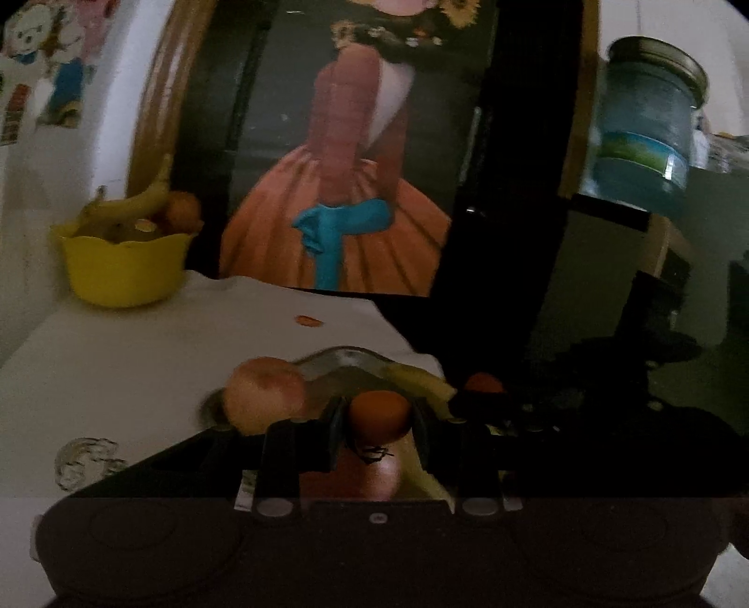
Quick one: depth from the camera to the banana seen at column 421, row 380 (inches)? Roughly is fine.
Maybe 11 inches.
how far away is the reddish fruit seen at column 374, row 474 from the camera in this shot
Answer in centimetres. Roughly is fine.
I'd estimate 16 centimetres.
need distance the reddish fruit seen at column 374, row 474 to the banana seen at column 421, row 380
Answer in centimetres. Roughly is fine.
approx 13 centimetres
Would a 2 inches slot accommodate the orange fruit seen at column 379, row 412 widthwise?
Yes
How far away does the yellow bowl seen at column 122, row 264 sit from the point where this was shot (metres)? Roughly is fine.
Estimated at 0.31 metres.
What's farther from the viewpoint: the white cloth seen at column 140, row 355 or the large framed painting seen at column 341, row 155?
That would be the large framed painting.
